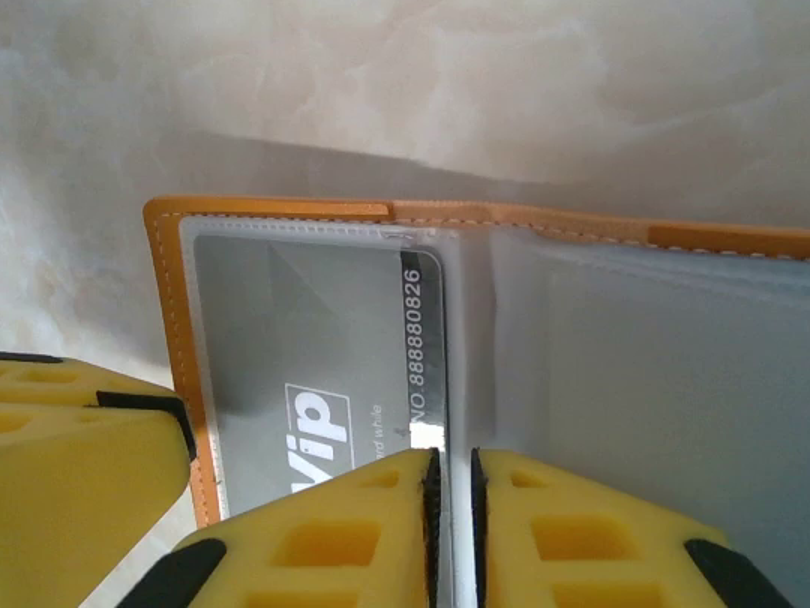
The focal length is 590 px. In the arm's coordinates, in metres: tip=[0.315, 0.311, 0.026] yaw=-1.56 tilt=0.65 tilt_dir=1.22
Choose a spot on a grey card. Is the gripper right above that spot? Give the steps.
Grey card: pixel (324, 349)
Going straight down, the gripper lands at: (467, 468)
Offset right in the image: about -0.029 m
Offset up in the image: about 0.015 m
Image right, in the arm's axes = (cos(yaw), sin(yaw)) = (cos(-1.56), sin(-1.56)) = (0.011, -1.000)
Image up, in the arm's axes = (-sin(yaw), cos(yaw)) = (1.000, 0.011)
Move = offset right * image right + offset up * image up = -0.029 * (0.011, -1.000) + 0.015 * (1.000, 0.011) = (0.015, 0.029) m
New position = tip + move = (0.315, 0.311) + (0.015, 0.029) = (0.330, 0.340) m
Distance to move = sqrt(0.015^2 + 0.029^2) = 0.033 m
Lined up (within 0.02 m)? 0.033 >= 0.02, so no
